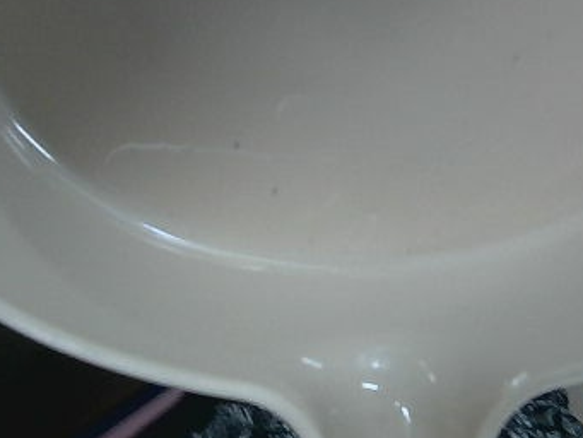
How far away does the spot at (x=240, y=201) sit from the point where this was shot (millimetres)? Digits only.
199

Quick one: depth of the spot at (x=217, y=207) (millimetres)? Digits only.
199

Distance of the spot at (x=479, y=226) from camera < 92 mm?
no

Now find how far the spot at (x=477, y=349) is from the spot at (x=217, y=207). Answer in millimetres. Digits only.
72

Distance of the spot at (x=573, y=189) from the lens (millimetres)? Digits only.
197

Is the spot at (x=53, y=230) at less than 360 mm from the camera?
yes

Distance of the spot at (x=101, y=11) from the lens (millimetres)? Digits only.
193

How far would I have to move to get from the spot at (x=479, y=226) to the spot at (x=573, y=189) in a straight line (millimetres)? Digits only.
25

